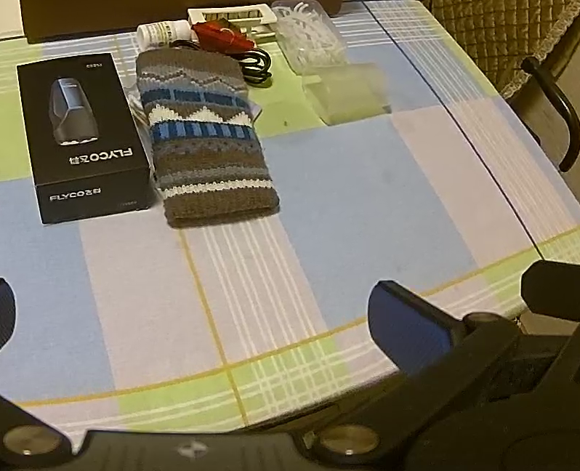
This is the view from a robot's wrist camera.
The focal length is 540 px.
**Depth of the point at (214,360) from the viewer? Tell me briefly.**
The point at (214,360) appears at a camera distance of 0.344m.

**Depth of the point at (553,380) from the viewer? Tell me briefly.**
The point at (553,380) appears at a camera distance of 0.077m.

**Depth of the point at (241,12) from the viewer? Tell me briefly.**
The point at (241,12) appears at a camera distance of 0.500m.

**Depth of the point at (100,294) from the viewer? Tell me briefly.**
The point at (100,294) appears at a camera distance of 0.344m.

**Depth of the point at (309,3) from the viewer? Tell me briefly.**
The point at (309,3) appears at a camera distance of 0.533m.

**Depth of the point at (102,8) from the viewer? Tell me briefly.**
The point at (102,8) appears at a camera distance of 0.445m.

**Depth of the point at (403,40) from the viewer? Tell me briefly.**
In camera coordinates, the point at (403,40) has a depth of 0.580m.

